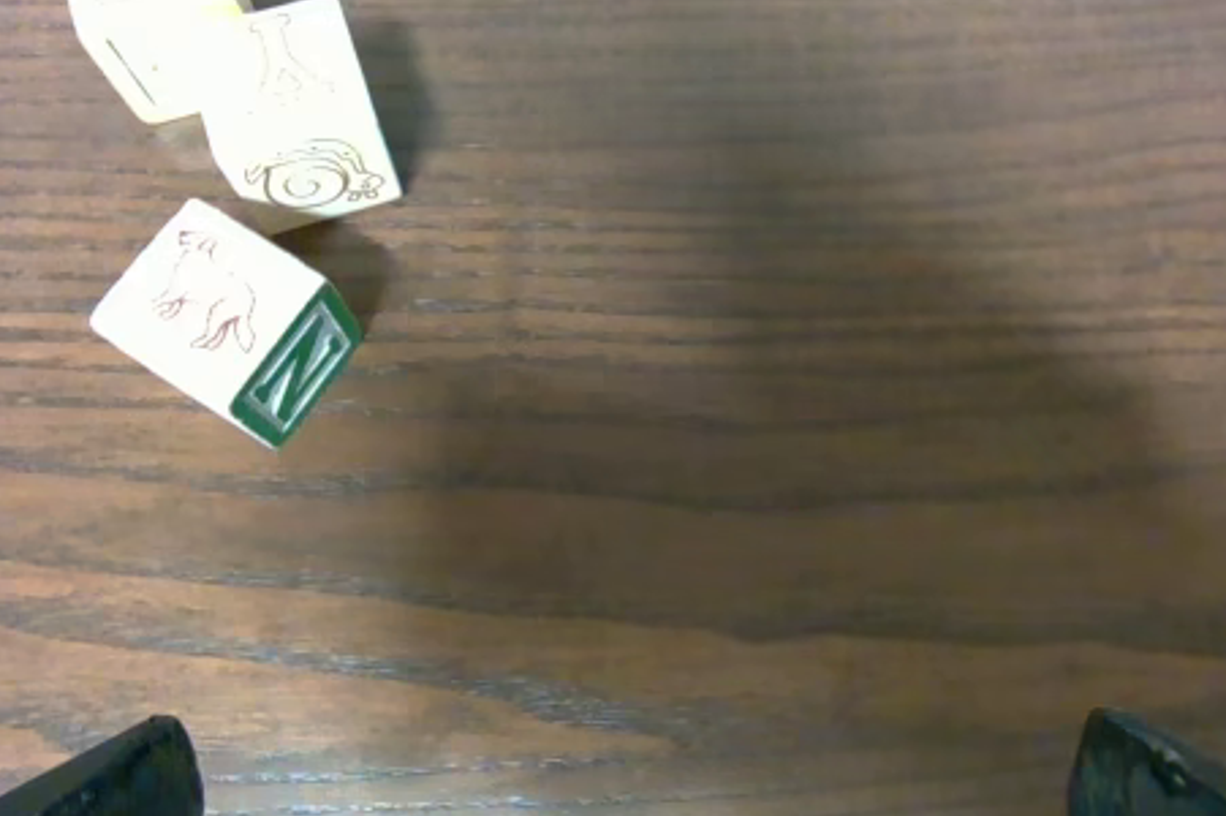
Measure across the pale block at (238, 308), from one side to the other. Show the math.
Physical span ≈ 3.0 cm
Edges: (185, 389), (278, 249)
Span in the image = √((278 - 185)² + (389 - 249)²) = 168 px
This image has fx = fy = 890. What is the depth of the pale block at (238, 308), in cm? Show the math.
Distance from the camera = focal length · physical span / span in the image = 890 · 3.0 / 168 = 15.9 cm
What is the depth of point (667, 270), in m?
0.193
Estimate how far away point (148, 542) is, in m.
0.173
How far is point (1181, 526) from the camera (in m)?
0.187
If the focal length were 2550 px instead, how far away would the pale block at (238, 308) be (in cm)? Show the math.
Distance from the camera = focal length · physical span / span in the image = 2550 · 3.0 / 168 = 45.5 cm
